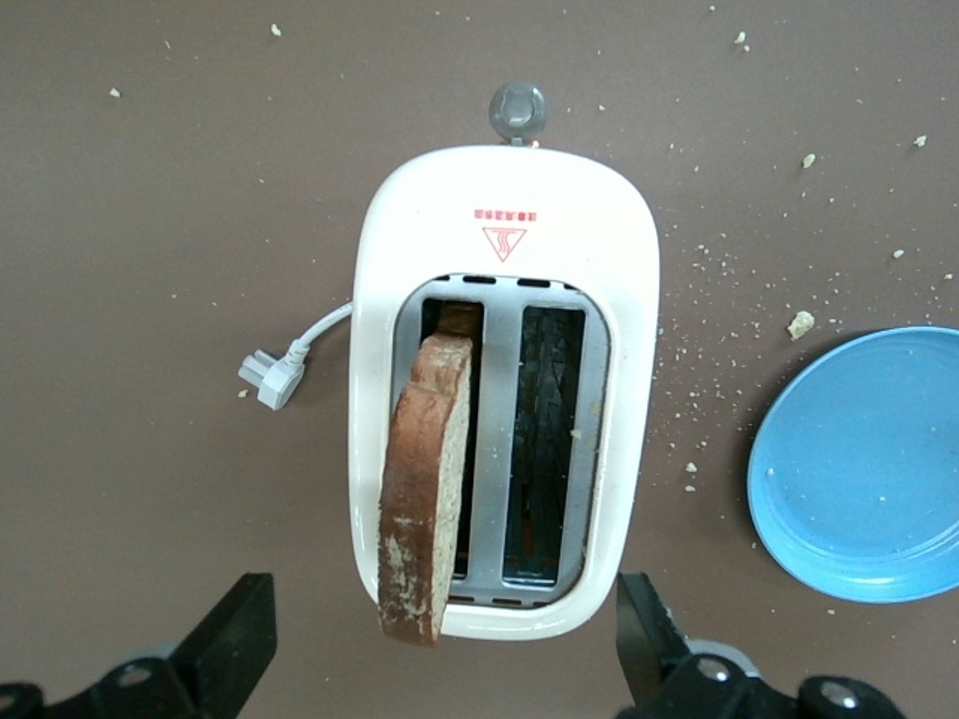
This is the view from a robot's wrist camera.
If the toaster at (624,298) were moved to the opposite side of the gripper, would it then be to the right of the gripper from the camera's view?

no

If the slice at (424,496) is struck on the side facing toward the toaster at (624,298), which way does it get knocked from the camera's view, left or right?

left

